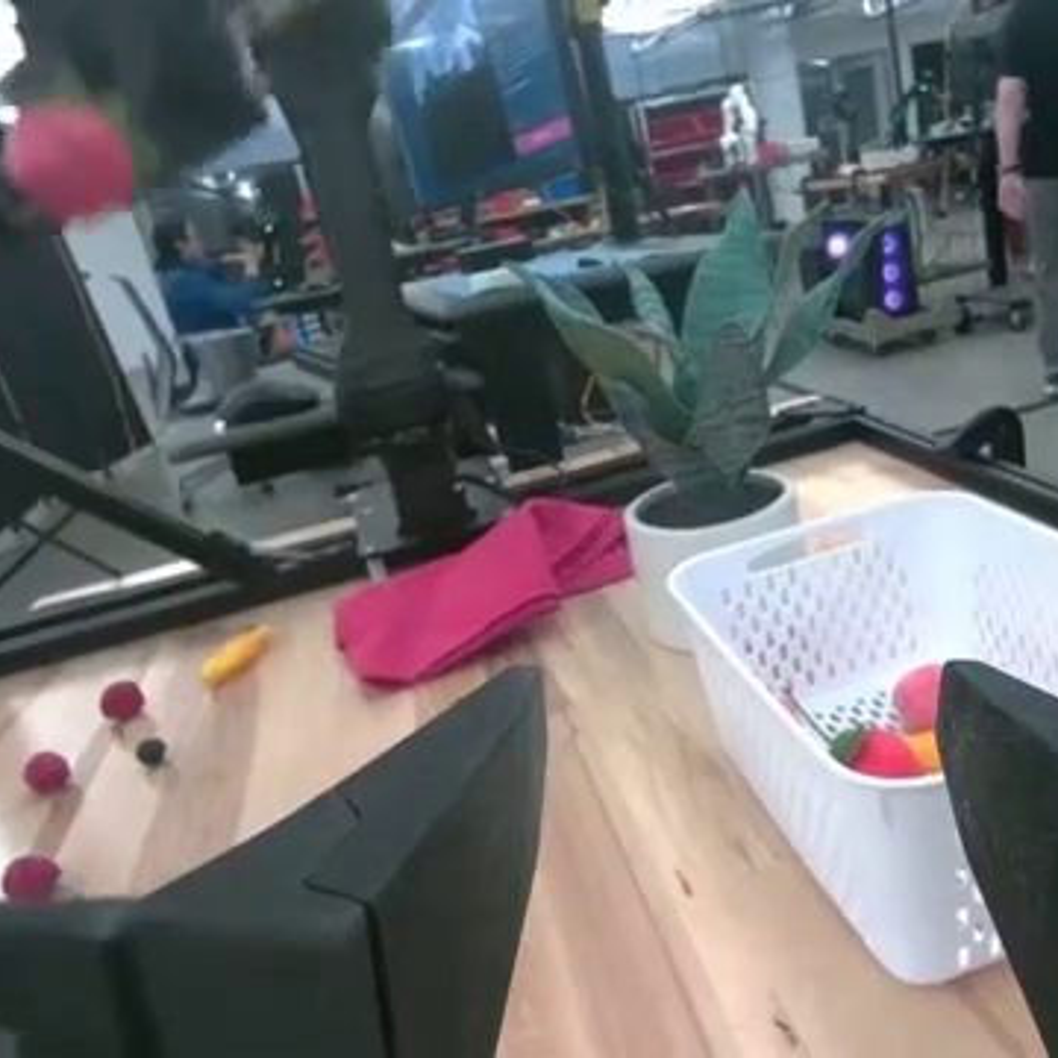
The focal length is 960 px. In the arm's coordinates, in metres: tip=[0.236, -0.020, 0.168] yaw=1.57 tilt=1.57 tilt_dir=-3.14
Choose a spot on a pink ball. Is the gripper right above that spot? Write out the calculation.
Pink ball: at (66, 148)
Going straight down, the gripper lands: below the picture
Offset right in the picture: about -0.211 m
Offset up in the picture: about 0.269 m
Picture right, in the arm's axes = (cos(yaw), sin(yaw)) = (cos(1.57), sin(1.57)) = (0.001, 1.000)
Picture up, in the arm's axes = (-sin(yaw), cos(yaw)) = (-1.000, 0.001)
Move = offset right * picture right + offset up * picture up = -0.211 * (0.001, 1.000) + 0.269 * (-1.000, 0.001) = (-0.269, -0.211) m
Goal = tip + move = (0.236, -0.020) + (-0.269, -0.211) = (-0.033, -0.231) m
Distance to move = sqrt((-0.269)^2 + (-0.211)^2) = 0.342 m
Lined up (within 0.02 m)? 0.342 >= 0.02, so no
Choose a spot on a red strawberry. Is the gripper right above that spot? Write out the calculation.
Red strawberry: at (868, 745)
Going straight down, the gripper lands: below the picture
Offset right in the picture: about 0.049 m
Offset up in the picture: about 0.215 m
Picture right, in the arm's axes = (cos(yaw), sin(yaw)) = (cos(1.57), sin(1.57)) = (0.001, 1.000)
Picture up, in the arm's axes = (-sin(yaw), cos(yaw)) = (-1.000, 0.001)
Move = offset right * picture right + offset up * picture up = 0.049 * (0.001, 1.000) + 0.215 * (-1.000, 0.001) = (-0.215, 0.049) m
Goal = tip + move = (0.236, -0.020) + (-0.215, 0.049) = (0.021, 0.029) m
Distance to move = sqrt((-0.215)^2 + 0.049^2) = 0.221 m
Lined up (within 0.02 m)? 0.221 >= 0.02, so no
